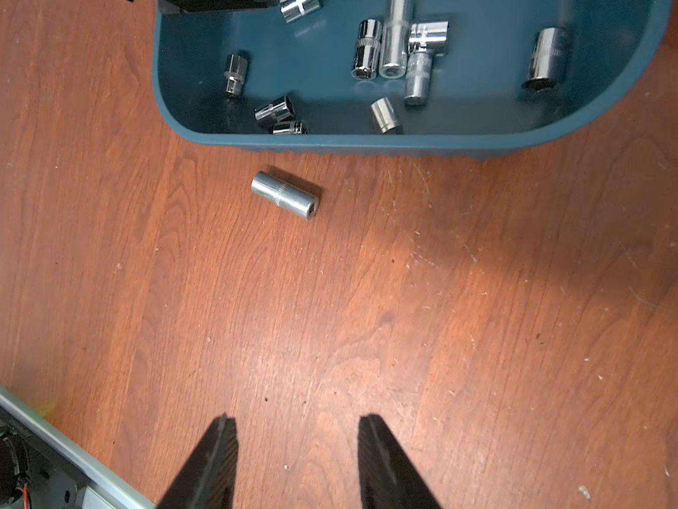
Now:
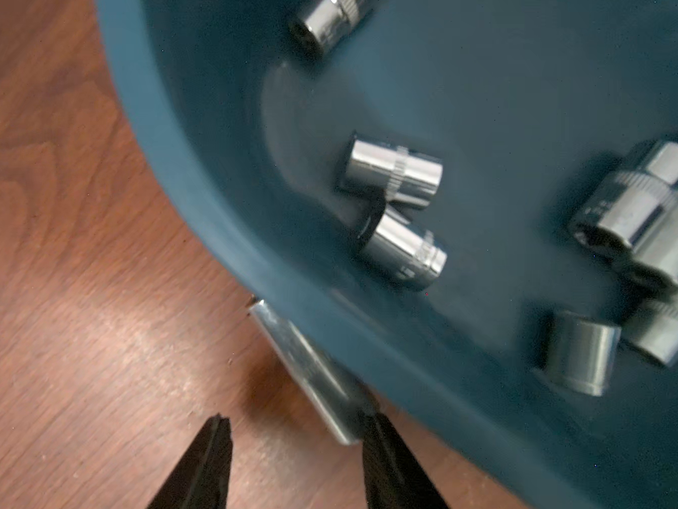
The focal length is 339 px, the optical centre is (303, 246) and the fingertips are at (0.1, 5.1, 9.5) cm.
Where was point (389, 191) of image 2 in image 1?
[275, 120]
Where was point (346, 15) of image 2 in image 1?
[239, 80]
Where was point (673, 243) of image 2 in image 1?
[388, 52]
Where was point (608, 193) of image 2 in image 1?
[359, 53]
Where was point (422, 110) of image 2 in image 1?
[281, 85]
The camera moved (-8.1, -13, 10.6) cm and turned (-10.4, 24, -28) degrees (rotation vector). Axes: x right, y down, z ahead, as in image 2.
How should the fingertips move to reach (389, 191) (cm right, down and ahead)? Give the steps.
Same point in image 1: (275, 120)
Lens distortion: small, but non-square pixels can throw off triangulation
Depth by eye ≈ 9.4 cm
Right of the camera = (x - centre x) × depth / focal length = (389 - 303) × 9.4 / 339 = 2.4 cm
Down from the camera = (y - centre y) × depth / focal length = (191 - 246) × 9.4 / 339 = -1.5 cm
Offset = (right, down, depth) - fingertips = (2.4, -1.5, 9.4) - (0.1, 5.1, 9.5) = (2.3, -6.6, -0.1) cm
Between the fingers? no
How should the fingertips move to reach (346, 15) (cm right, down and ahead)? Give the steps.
Same point in image 1: (239, 80)
Lens distortion: small, but non-square pixels can throw off triangulation
Depth by eye ≈ 9.1 cm
Right of the camera ≈ 1.2 cm
Down from the camera ≈ -5.8 cm
Offset = (right, down, depth) - fingertips = (1.2, -5.8, 9.1) - (0.1, 5.1, 9.5) = (1.1, -10.9, -0.4) cm
Between the fingers? no
